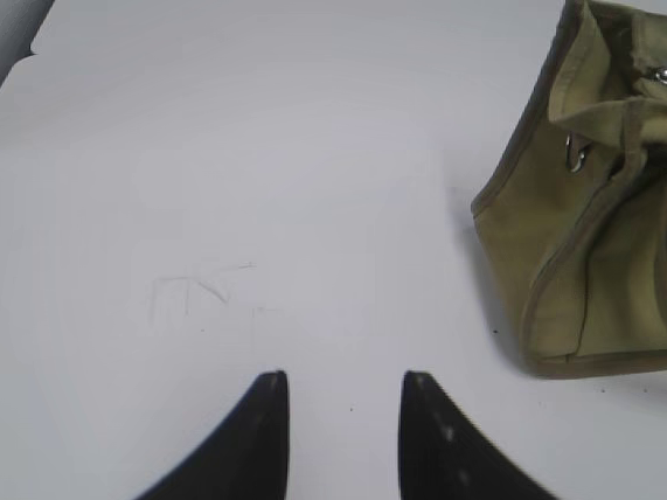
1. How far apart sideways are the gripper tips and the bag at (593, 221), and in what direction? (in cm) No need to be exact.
right by 8
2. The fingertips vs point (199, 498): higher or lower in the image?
higher
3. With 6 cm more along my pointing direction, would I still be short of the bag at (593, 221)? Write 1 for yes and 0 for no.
1
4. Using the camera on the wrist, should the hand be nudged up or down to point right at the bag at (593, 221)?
up
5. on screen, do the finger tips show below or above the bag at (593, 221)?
below
